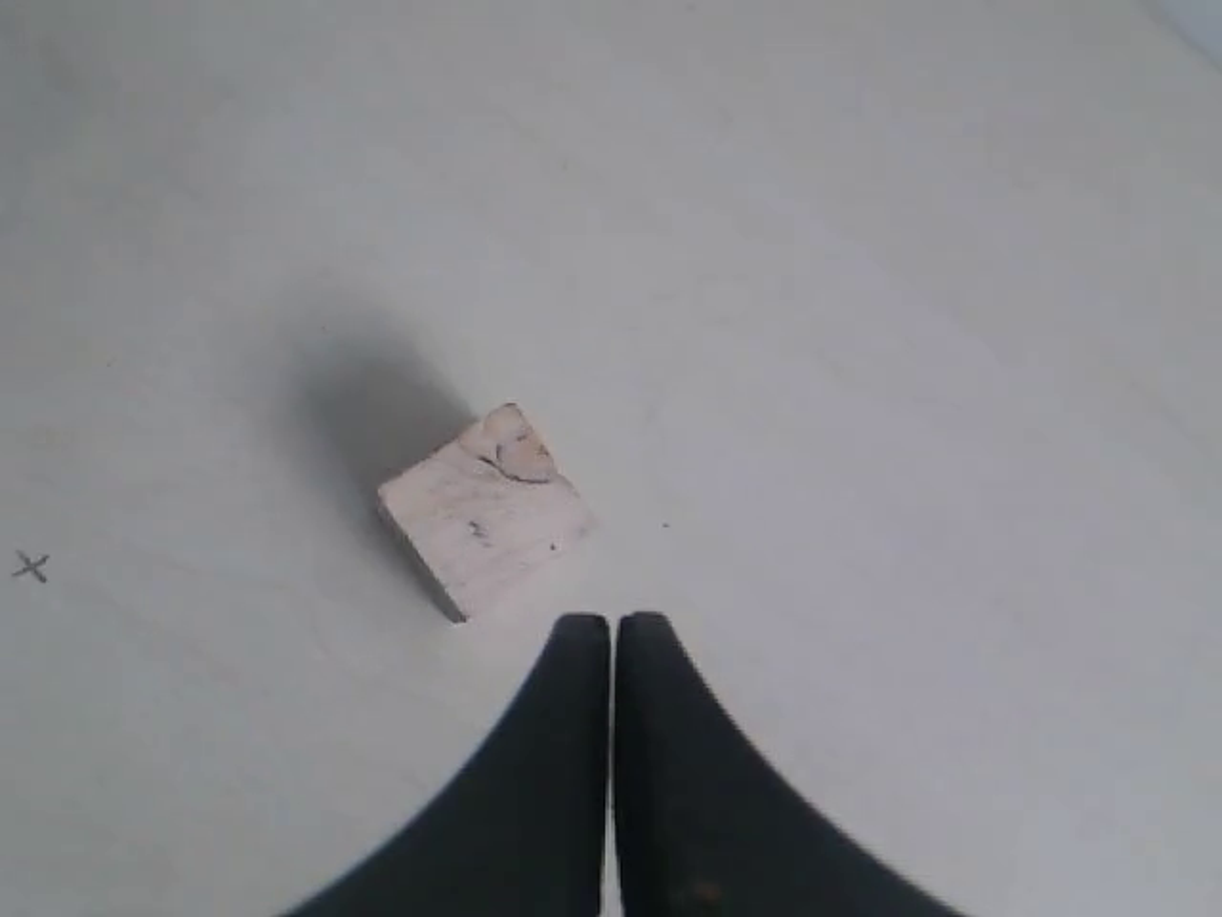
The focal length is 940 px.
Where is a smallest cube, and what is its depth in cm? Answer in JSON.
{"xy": [482, 509], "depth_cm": 22.2}
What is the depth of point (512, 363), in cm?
27.3
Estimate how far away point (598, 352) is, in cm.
28.0
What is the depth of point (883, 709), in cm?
28.5
